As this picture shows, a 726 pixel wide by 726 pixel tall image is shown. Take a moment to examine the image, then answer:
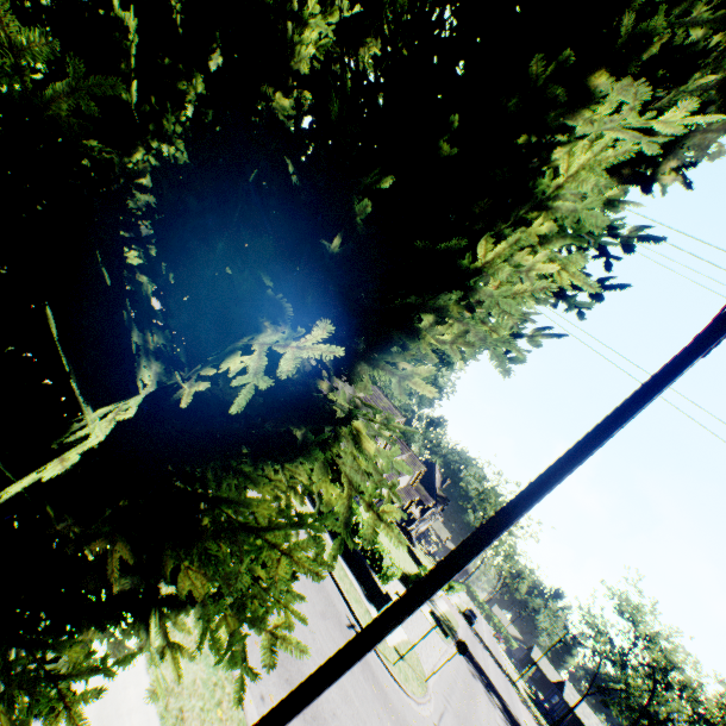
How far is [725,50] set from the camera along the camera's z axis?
3.26m

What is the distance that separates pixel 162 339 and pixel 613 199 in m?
3.79

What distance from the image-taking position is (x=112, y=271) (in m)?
3.13

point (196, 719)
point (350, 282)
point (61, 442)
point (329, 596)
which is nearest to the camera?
point (61, 442)

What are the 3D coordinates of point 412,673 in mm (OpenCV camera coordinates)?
(1972, 12494, 15624)

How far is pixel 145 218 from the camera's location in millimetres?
2434

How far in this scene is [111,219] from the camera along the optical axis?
2507mm

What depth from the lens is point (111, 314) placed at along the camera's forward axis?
243cm

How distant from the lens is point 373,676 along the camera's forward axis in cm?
1205

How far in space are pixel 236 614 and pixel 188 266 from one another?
114 inches

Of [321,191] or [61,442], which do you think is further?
[321,191]

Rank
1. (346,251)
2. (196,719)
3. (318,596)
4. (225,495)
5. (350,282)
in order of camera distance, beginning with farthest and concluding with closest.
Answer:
(318,596)
(196,719)
(350,282)
(346,251)
(225,495)

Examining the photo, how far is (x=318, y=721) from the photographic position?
7.95 metres

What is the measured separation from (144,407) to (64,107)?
267 centimetres

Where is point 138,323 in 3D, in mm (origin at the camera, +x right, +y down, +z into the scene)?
(-1553, -279, 2601)

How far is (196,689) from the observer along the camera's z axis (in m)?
5.66

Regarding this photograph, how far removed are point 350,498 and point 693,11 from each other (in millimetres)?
5535

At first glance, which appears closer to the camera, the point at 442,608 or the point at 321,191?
the point at 321,191

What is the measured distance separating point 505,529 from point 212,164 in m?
4.73

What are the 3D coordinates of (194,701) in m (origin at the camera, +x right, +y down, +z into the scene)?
(-2.42, 4.83, 5.49)

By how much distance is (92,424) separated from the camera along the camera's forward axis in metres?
2.00

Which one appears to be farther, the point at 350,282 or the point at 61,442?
the point at 350,282

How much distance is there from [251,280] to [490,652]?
234 feet
